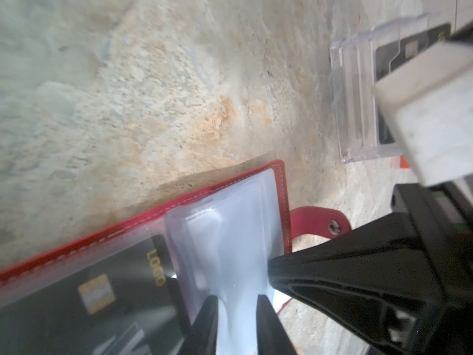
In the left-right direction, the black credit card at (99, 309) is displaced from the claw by 2 inches left.
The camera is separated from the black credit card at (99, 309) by 3 inches.
